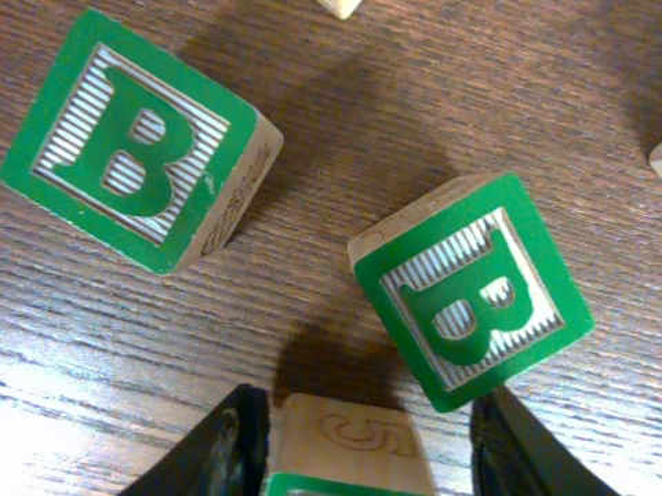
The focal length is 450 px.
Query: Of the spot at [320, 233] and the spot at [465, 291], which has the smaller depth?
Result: The spot at [465, 291].
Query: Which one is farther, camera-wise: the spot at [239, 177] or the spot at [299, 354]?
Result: The spot at [299, 354].
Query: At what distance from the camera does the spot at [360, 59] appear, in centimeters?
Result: 9.6 centimetres.
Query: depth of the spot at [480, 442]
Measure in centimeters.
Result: 6.8 centimetres.
